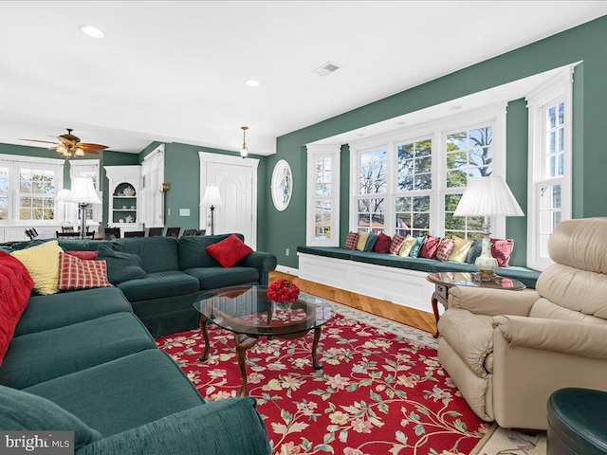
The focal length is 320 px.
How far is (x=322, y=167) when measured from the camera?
19.0 feet

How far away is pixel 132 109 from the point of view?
4.92 m

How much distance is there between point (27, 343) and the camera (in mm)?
1525

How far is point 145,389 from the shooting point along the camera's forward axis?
1.13 metres

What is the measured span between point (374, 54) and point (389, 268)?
2.47 metres

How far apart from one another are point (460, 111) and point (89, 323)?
14.1 feet

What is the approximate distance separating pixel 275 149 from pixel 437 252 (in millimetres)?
3988

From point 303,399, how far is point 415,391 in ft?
2.37

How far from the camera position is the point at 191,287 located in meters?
3.10

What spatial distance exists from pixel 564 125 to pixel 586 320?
6.48 ft

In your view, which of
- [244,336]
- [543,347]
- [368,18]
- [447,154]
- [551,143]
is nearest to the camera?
[543,347]

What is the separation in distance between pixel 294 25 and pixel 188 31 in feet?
3.15

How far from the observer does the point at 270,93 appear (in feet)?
13.9

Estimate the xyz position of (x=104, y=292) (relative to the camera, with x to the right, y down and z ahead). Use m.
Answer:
(-1.52, 0.50, 2.42)

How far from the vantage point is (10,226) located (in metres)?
6.96

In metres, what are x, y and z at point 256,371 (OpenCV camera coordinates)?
(-0.33, 1.02, 2.25)

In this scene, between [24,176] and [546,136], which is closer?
[546,136]

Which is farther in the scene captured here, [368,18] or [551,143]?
[551,143]

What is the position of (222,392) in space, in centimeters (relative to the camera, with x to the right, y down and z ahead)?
(-50, 103, 197)

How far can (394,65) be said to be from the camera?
11.3 feet

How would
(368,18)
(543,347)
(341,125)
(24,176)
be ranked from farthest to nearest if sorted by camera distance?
(24,176) → (341,125) → (368,18) → (543,347)

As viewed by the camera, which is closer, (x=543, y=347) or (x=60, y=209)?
(x=543, y=347)

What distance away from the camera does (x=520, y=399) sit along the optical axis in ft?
5.13
